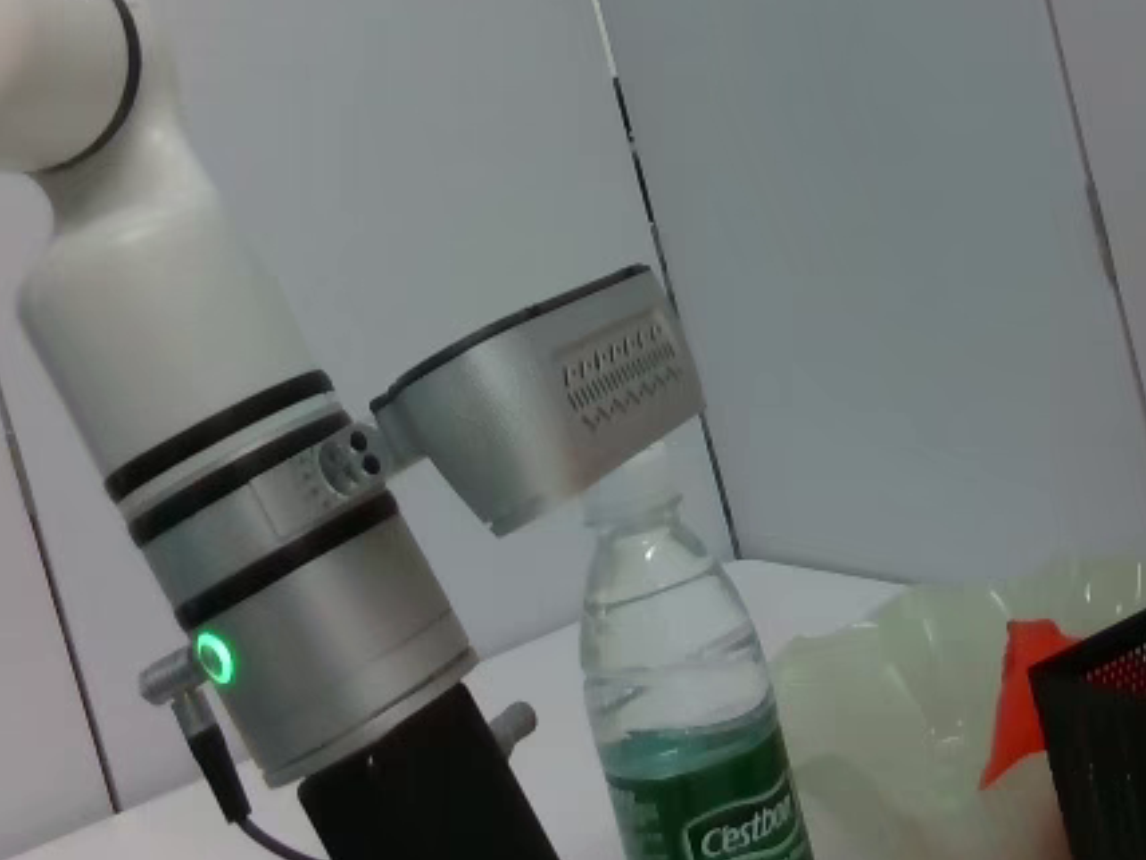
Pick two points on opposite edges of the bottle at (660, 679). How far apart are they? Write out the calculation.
Physical size ≈ 5.8 cm
Opposite edges: (587, 699), (763, 652)
Apparent size = √((763 − 587)² + (699 − 652)²) = 182 px
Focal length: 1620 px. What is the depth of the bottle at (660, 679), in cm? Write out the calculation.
Distance = focal length × physical size ÷ apparent size = 1620 × 5.8 ÷ 182 = 51.6 cm
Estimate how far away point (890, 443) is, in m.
0.905
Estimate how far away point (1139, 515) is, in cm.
75.3
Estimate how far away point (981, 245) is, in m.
0.797
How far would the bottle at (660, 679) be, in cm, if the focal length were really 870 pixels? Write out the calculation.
Distance = focal length × physical size ÷ apparent size = 870 × 5.8 ÷ 182 = 27.7 cm
